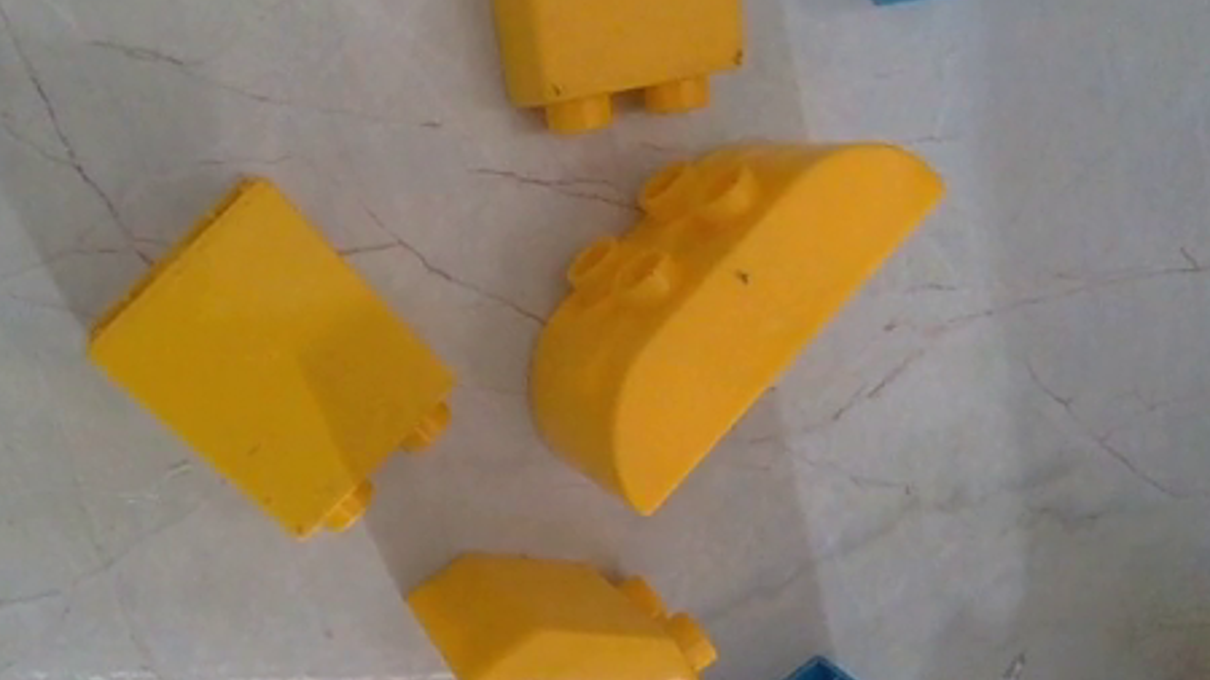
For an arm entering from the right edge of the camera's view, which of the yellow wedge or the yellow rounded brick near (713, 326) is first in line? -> the yellow rounded brick
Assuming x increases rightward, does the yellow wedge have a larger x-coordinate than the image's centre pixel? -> no
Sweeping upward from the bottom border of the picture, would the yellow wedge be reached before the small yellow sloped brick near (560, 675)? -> no
